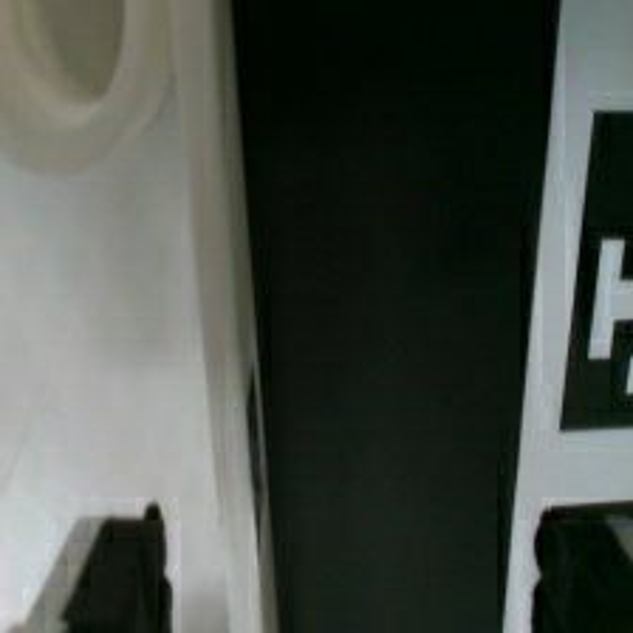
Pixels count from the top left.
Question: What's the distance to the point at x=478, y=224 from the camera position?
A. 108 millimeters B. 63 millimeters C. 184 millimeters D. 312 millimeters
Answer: A

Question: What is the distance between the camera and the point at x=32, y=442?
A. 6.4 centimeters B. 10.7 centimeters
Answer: B

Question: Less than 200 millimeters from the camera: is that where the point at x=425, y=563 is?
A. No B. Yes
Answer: B

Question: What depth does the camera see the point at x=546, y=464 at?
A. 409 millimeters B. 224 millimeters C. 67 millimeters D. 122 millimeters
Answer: D

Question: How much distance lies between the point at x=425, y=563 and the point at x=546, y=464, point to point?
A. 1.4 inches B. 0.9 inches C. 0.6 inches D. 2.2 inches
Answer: A

